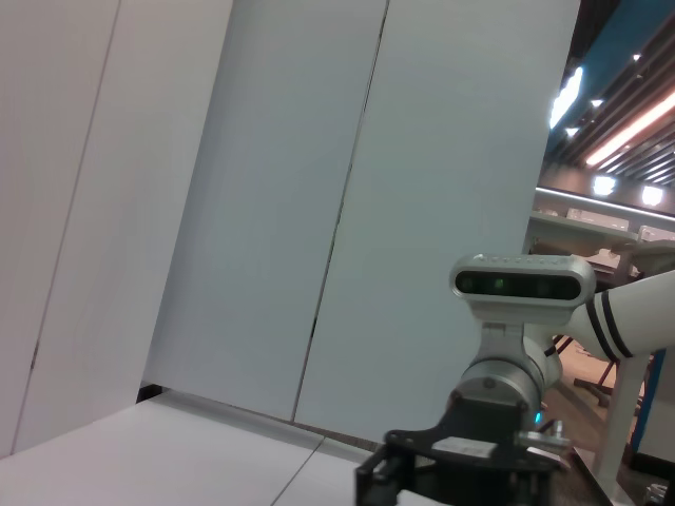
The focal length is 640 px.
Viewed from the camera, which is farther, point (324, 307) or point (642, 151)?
point (642, 151)

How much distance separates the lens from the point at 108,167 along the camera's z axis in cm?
100.3

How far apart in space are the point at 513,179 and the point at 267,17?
0.572 m

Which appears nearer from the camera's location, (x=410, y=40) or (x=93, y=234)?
(x=93, y=234)

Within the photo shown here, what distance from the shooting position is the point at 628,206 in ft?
20.888

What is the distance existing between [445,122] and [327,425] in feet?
2.065

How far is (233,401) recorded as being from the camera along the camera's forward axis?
4.313 ft

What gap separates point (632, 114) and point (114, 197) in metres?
5.826

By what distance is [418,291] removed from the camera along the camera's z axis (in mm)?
1224

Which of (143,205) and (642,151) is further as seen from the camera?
(642,151)

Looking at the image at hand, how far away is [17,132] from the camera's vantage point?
806 mm

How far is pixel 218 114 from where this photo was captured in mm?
1287

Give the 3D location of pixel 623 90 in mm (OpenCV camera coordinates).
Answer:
(2482, -1406, 5494)

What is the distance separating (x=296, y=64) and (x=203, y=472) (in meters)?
0.768

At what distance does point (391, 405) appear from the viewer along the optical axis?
1243 millimetres

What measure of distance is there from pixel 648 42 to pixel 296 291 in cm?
429.0

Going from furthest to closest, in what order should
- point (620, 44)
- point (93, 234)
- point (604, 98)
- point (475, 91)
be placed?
point (604, 98) → point (620, 44) → point (475, 91) → point (93, 234)

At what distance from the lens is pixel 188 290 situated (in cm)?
131.7

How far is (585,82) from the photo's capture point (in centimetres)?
566.7

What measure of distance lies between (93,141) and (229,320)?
0.485m

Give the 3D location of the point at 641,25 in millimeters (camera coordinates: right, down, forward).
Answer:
(2122, -1572, 4421)

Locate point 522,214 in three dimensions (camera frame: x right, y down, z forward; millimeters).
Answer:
(354, -76, 1188)

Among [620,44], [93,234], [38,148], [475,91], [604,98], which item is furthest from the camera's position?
[604,98]
